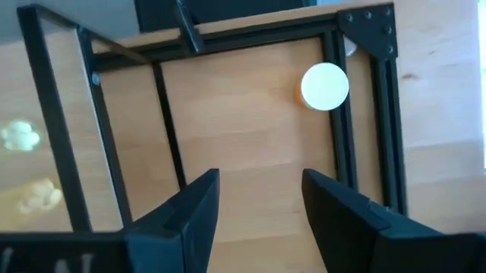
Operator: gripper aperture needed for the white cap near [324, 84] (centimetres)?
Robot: 4.5 centimetres
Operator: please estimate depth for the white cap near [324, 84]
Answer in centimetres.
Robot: 23.2 centimetres or so.
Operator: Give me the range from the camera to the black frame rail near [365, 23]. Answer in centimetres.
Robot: Its depth is about 26.3 centimetres.
